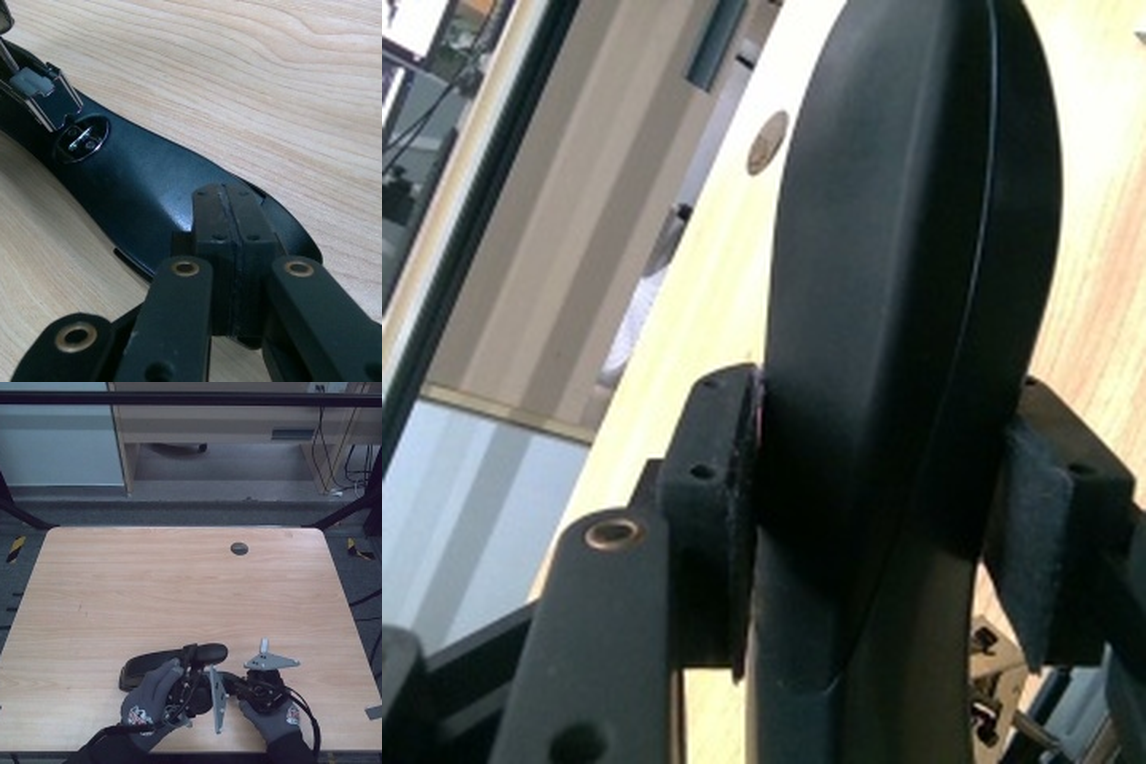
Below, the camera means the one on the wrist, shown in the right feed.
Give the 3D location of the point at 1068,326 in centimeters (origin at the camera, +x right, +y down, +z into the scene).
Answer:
(10.2, -1.9, 22.6)

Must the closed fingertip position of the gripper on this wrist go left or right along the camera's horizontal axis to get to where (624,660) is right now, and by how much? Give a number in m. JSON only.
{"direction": "left", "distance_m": 0.025}

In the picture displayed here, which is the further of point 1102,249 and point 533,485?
point 533,485

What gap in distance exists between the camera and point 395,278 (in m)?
1.510

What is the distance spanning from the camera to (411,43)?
5.287 feet

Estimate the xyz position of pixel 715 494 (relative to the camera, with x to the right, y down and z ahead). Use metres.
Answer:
(-0.005, 0.011, 0.067)

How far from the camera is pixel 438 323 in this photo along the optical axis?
3.508 ft

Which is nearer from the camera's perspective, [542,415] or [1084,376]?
[1084,376]

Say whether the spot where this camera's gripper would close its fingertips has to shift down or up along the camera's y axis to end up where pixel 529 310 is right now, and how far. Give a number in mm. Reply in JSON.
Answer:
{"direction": "up", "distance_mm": 156}

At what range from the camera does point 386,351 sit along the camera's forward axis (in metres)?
1.329

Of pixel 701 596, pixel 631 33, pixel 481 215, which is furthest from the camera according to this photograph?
pixel 631 33

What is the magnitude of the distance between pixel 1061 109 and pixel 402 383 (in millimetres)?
1050

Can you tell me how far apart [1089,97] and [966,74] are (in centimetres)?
22.3

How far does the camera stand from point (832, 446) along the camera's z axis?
74mm

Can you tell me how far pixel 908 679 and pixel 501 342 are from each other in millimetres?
1478

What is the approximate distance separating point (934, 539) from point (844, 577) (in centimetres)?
1.0

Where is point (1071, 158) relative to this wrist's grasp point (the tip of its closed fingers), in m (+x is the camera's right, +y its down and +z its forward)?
(0.099, -0.090, 0.135)

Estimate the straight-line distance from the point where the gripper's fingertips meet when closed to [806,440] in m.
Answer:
0.037

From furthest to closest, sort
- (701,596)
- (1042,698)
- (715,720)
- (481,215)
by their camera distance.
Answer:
(481,215) > (715,720) > (1042,698) > (701,596)

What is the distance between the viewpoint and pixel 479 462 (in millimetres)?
1422

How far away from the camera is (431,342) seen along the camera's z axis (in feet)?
3.510

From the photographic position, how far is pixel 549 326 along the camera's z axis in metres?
1.484

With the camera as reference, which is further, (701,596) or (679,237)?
(679,237)

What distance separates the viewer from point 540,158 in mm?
1407

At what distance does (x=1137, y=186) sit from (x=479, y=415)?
138.5 cm

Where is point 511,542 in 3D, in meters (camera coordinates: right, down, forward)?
(-0.539, 0.343, 1.493)

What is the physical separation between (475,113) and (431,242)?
0.271m
